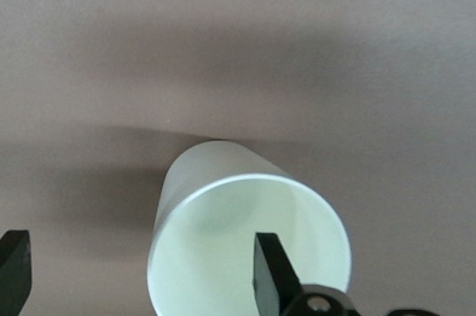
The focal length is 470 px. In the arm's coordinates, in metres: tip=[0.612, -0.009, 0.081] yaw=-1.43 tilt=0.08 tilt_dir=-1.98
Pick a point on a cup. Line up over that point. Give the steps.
Cup: at (192, 227)
Where the gripper would land: (139, 183)
Gap right in the picture ≈ 0.028 m
Gap up in the picture ≈ -0.025 m
Picture right, in the arm's axes = (cos(yaw), sin(yaw)) = (cos(-1.43), sin(-1.43)) = (0.140, -0.990)
Picture up, in the arm's axes = (-sin(yaw), cos(yaw)) = (0.990, 0.140)
Move = gap right · picture right + gap up · picture up = 0.028 · (0.140, -0.990) + (-0.025) · (0.990, 0.140) = (-0.021, -0.031) m
Target = tip + move = (0.612, -0.009) + (-0.021, -0.031) = (0.591, -0.040) m
Distance to move = √((-0.021)² + (-0.031)²) = 0.037 m
Already lined up (within 0.02 m)? 0.037 ≥ 0.02, so no
